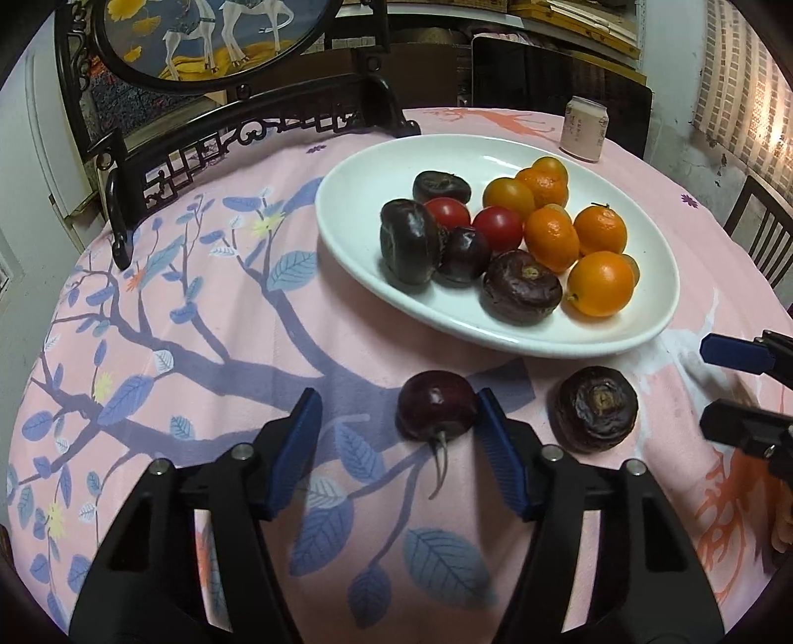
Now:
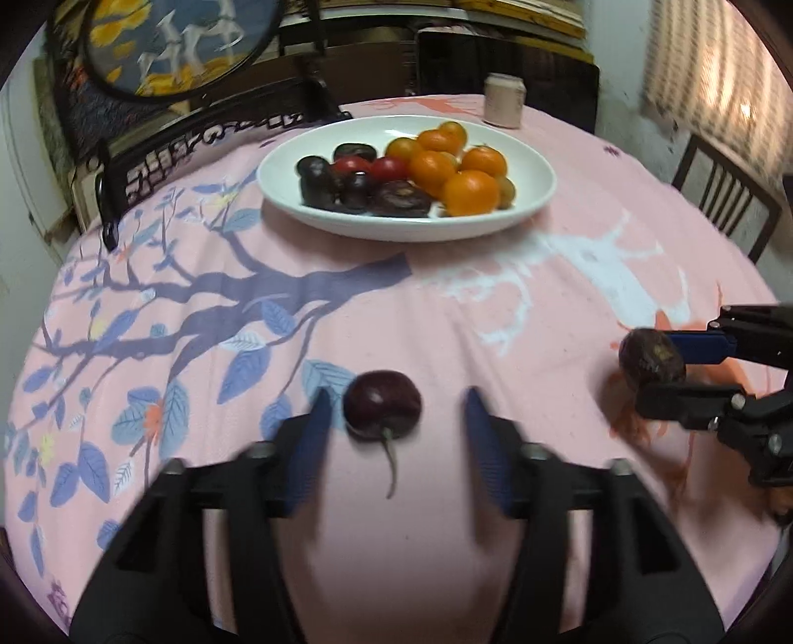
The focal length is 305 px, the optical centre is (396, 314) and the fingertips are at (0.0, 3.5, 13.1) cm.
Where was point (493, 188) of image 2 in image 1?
[629, 279]
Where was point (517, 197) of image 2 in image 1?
[640, 281]
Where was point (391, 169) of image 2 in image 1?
[504, 228]
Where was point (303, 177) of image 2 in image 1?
[392, 233]
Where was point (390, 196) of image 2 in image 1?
[515, 282]
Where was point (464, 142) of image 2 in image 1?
[567, 188]
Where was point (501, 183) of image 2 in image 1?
[630, 265]
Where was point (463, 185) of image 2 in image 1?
[598, 273]
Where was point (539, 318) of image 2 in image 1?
[656, 451]
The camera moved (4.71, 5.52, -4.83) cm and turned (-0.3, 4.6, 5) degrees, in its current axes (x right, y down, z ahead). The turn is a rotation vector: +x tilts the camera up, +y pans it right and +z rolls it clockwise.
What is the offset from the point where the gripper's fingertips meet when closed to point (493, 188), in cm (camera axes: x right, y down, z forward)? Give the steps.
In image 1: (629, 279)
Lens distortion: too large to triangulate
Estimated depth ≈ 18.5 cm
Right of the camera ≈ 6.5 cm
Down from the camera ≈ -8.5 cm
Offset = (right, down, depth) − fingertips = (6.5, -8.5, 18.5) − (0.0, 3.5, 13.1) = (6.5, -12.0, 5.4) cm
If I closed now, would that point be between the fingertips? no
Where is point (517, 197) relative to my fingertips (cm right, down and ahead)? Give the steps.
In image 1: (640, 281)
Lens distortion: too large to triangulate
Estimated depth ≈ 22.6 cm
Right of the camera ≈ 10.1 cm
Down from the camera ≈ -9.7 cm
Offset = (right, down, depth) − fingertips = (10.1, -9.7, 22.6) − (0.0, 3.5, 13.1) = (10.1, -13.2, 9.5) cm
If I closed now, would that point be between the fingertips? no
